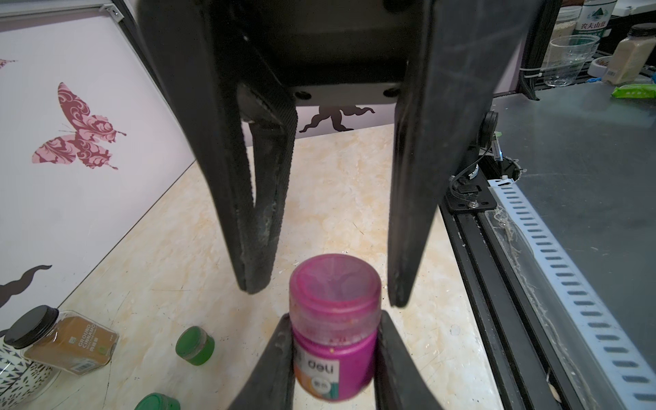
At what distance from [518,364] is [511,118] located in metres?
0.524

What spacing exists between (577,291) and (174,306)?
0.557m

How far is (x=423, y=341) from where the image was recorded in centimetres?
26.5

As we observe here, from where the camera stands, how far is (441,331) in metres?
0.268

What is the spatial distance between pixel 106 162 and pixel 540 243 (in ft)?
2.913

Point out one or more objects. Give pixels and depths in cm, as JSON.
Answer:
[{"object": "magenta paint jar", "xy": [333, 355], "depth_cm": 7.3}]

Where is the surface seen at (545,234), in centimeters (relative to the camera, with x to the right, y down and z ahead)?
(30.5, 5.2, 32.6)

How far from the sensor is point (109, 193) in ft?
1.839

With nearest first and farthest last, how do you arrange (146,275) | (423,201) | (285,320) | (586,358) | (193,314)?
(423,201) → (285,320) → (586,358) → (193,314) → (146,275)

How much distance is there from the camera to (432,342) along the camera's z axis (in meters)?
0.263

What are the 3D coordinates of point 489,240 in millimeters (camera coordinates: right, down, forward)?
(237, 61, 342)

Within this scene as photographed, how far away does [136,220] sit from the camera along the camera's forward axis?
0.611 m

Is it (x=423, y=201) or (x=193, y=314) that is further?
(x=193, y=314)

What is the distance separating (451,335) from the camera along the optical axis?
0.264 metres

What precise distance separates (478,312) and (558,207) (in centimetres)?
22.2

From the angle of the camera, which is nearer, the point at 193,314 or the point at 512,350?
the point at 512,350

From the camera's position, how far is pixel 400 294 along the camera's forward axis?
0.235 feet

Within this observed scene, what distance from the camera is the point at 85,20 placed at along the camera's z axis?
0.544 meters
